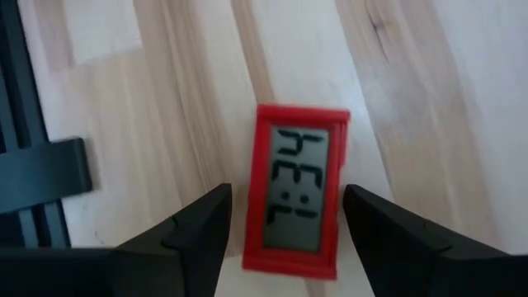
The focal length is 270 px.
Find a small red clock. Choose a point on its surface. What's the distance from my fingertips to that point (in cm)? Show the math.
Where the fingertips would meet: pixel (289, 195), depth ~ 10.9 cm
Small red clock: pixel (298, 190), depth ~ 9.9 cm
Ahead = object depth - fingertip depth = 9.9 - 10.9 = -1.0 cm
Right of the fingertips ~ 0.2 cm
Down from the fingertips ~ -0.4 cm
Distance = sqrt(ahead**2 + right**2 + down**2) = sqrt((-1.0)**2 + 0.2**2 + (-0.4)**2) = 1.1 cm
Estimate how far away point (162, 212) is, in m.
0.11
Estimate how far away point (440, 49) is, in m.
0.10
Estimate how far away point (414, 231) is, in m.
0.07
